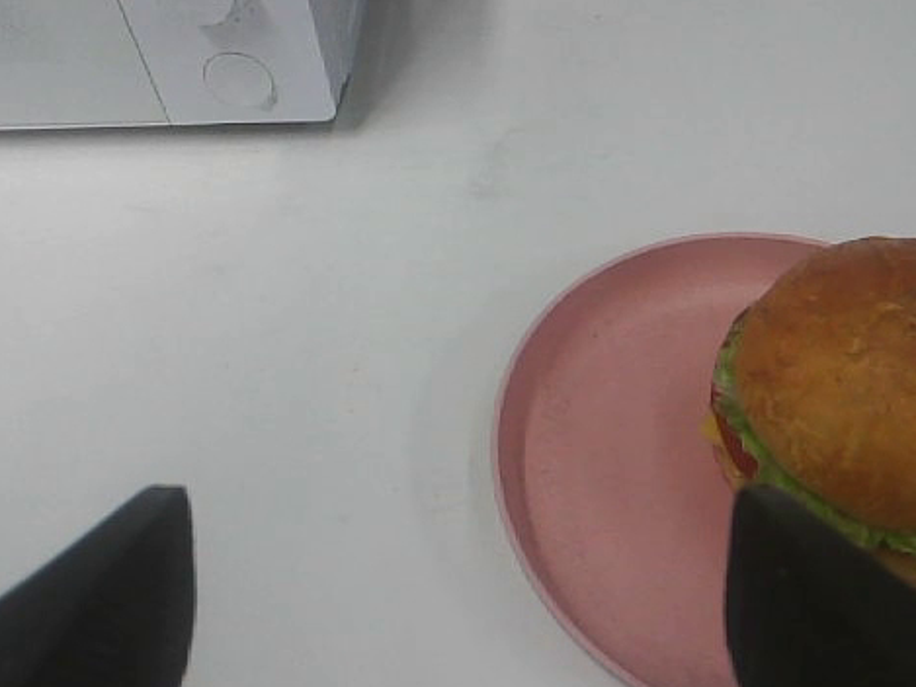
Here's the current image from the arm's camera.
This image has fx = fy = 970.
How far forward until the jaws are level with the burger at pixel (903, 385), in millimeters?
161 millimeters
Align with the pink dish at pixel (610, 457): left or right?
right
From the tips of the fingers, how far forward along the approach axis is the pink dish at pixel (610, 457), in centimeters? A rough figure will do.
24 centimeters
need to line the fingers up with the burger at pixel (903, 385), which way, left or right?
right
